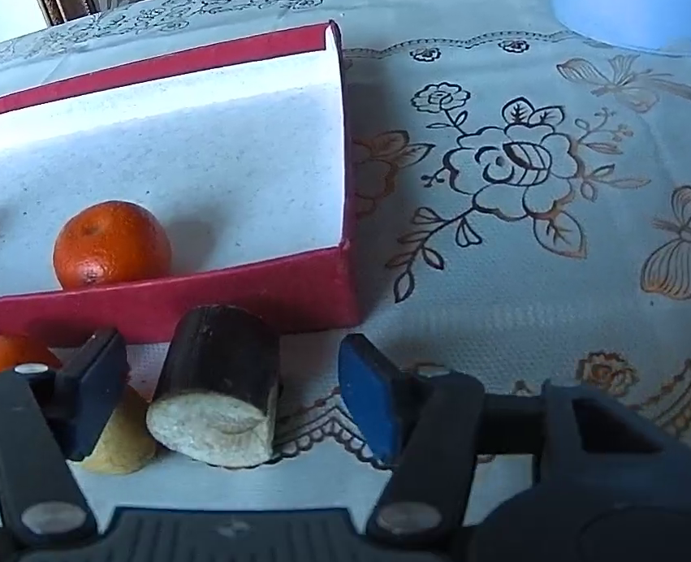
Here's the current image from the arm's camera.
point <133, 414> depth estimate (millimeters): 158
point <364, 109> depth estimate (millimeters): 301
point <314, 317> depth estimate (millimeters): 190
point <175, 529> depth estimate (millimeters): 57
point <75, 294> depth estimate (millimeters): 176
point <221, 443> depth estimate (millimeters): 154
